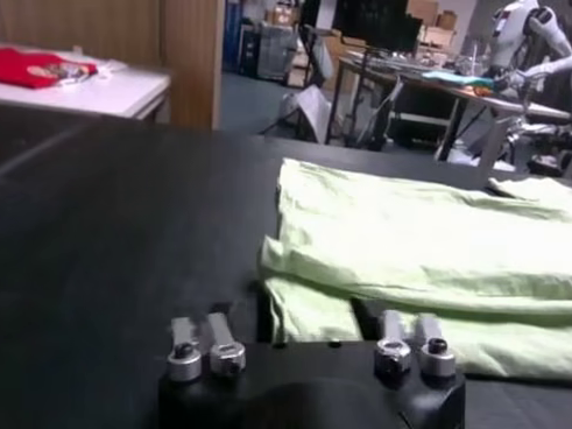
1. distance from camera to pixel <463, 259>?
356 mm
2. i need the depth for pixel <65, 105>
630 mm
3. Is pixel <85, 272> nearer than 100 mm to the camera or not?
No
